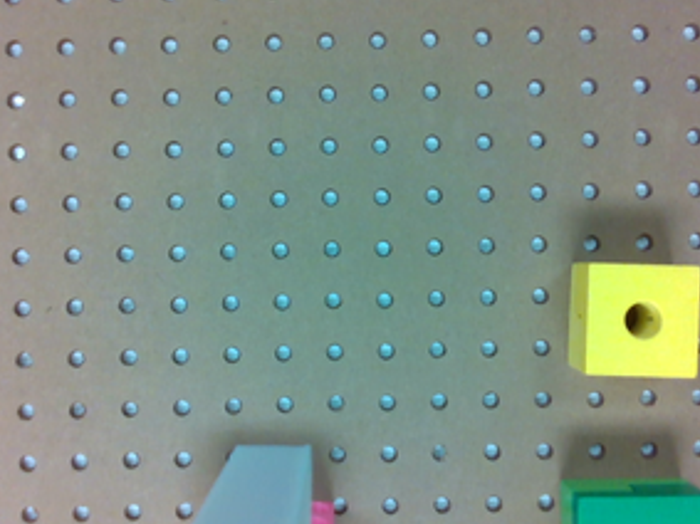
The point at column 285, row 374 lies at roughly three hundred seventy-two millimetres from the camera.
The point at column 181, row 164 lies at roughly three hundred seventy-three millimetres from the camera.
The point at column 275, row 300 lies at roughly three hundred seventy-three millimetres from the camera.
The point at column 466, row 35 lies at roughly three hundred seventy-three millimetres from the camera.
